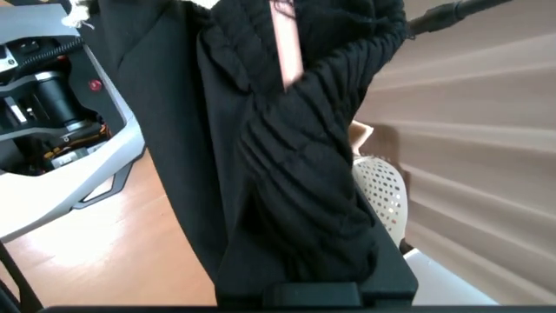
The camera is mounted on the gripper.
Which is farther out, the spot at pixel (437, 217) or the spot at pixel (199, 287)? The spot at pixel (199, 287).
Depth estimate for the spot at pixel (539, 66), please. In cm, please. 57.4 cm.
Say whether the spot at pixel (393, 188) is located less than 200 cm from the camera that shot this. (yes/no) Yes.
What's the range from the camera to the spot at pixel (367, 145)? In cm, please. 135.8 cm.
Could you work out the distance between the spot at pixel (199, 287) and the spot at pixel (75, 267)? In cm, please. 52.0 cm.
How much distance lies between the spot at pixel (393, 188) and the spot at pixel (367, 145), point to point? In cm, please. 26.9 cm.
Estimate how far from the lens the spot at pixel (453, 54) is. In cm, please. 75.0 cm.
